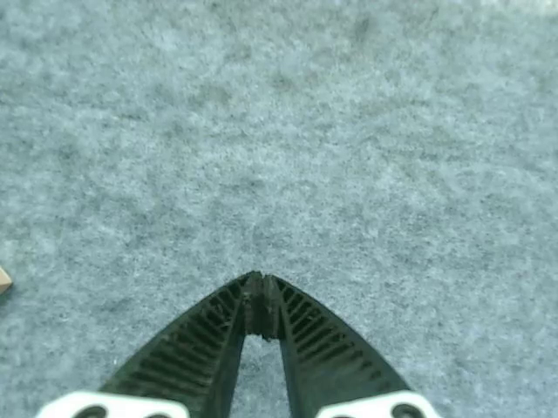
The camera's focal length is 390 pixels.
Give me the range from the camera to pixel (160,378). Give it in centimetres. It's about 8.1 centimetres away.
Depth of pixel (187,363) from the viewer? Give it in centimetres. About 8.7 centimetres from the camera.
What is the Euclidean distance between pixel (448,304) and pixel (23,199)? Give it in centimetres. 16.3 centimetres
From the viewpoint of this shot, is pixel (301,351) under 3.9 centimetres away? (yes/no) no
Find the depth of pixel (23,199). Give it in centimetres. Its depth is about 14.6 centimetres.
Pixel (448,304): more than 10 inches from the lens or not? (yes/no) no
